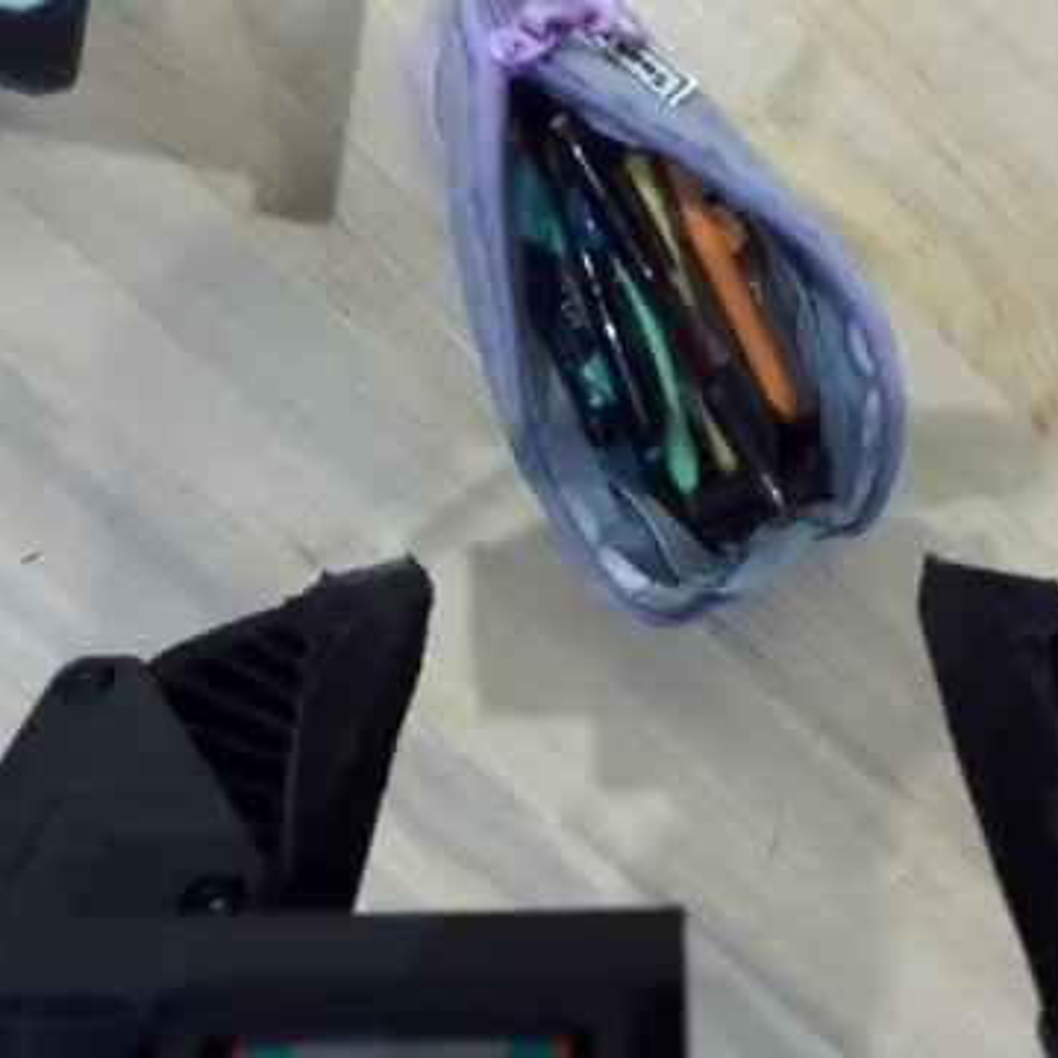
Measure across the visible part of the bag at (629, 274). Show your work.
Physical size ≈ 9.5 cm
Endpoints: (480, 351), (789, 193)
Apparent size = √((789 − 480)² + (351 − 193)²) = 347 px
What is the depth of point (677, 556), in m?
0.34
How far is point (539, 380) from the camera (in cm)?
34.1
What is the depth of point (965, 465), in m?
0.40
